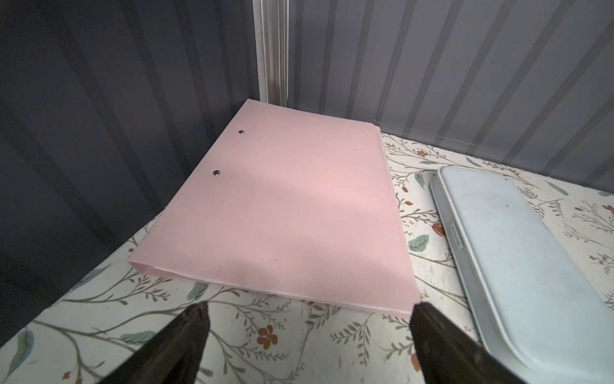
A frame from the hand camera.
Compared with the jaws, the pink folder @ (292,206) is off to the left.
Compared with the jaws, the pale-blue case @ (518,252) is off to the right.
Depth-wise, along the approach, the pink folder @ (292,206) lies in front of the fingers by one hundred thirty-seven millimetres.
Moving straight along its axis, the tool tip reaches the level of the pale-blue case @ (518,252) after eighty-one millimetres.
